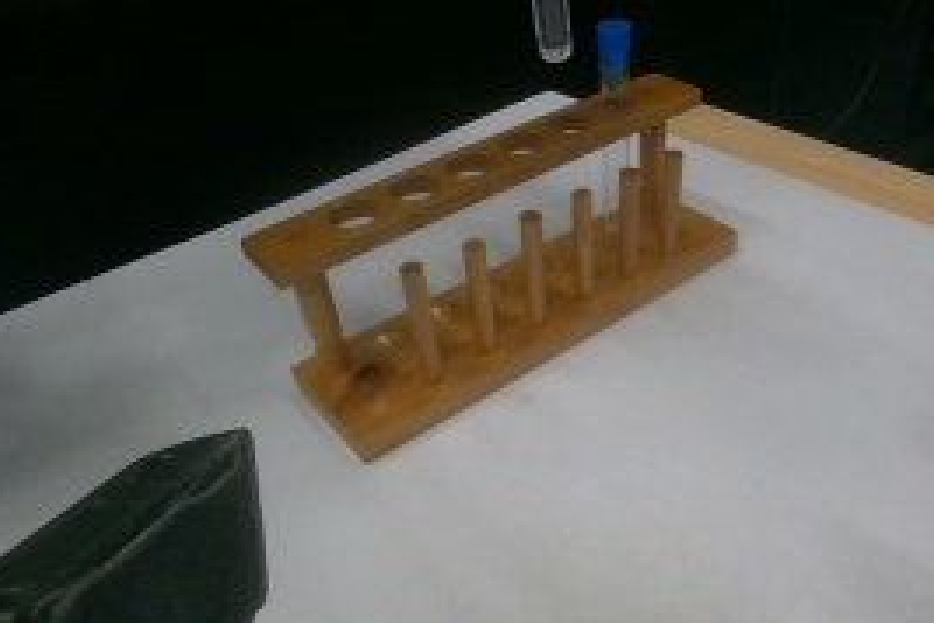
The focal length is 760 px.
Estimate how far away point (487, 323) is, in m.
0.343
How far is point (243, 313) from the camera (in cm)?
41.9
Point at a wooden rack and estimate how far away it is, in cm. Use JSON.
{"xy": [393, 376], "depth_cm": 34.7}
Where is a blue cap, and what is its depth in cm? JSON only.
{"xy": [610, 36], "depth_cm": 35.9}
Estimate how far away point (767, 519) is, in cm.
29.6
